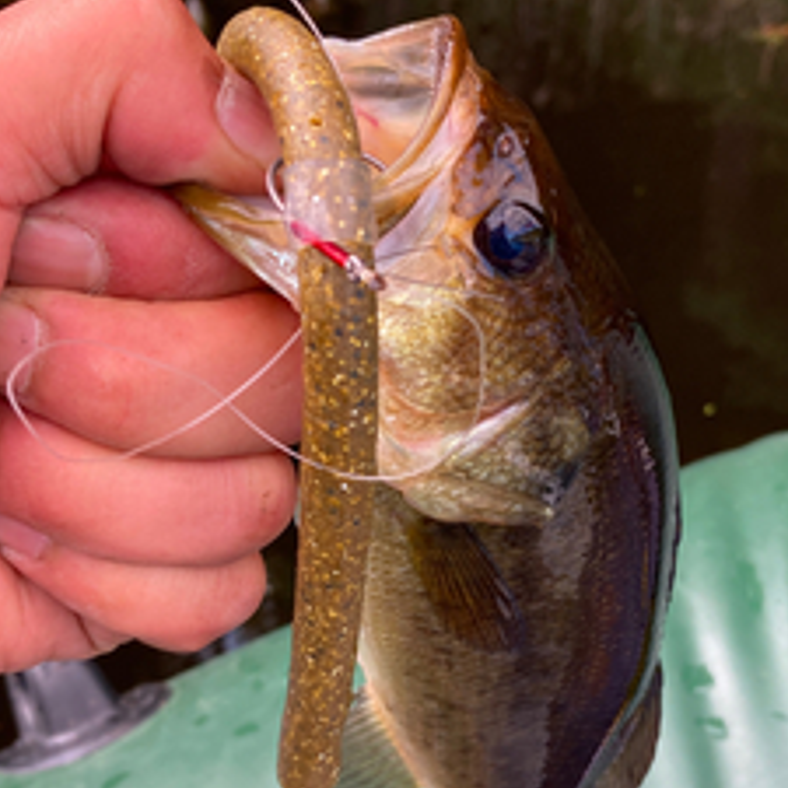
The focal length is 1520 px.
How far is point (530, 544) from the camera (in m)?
0.26
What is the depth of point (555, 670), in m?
0.26
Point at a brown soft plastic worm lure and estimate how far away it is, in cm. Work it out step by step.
Location: (327, 376)
Opposite edges: (292, 19), (334, 782)
Apparent size = √((334 - 292)² + (782 - 19)²) = 764 px
Real size ≈ 10.2 cm
Distance = focal length × real size / apparent size = 1520 × 10.2 / 764 = 20.3 cm
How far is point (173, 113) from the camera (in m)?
0.23
